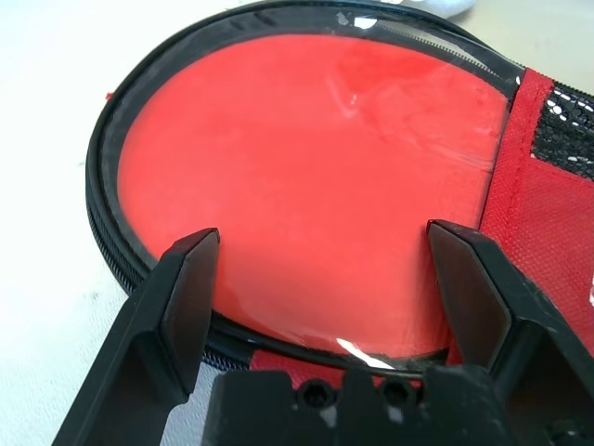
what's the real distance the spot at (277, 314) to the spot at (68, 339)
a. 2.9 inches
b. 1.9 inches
a
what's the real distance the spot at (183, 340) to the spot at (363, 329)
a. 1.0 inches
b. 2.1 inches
b
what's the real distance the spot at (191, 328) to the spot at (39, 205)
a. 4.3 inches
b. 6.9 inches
a
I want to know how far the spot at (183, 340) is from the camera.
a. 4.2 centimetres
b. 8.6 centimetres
b
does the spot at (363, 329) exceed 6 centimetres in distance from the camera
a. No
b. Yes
b
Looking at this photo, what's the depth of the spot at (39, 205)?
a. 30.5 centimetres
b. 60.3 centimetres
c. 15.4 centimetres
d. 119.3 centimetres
c
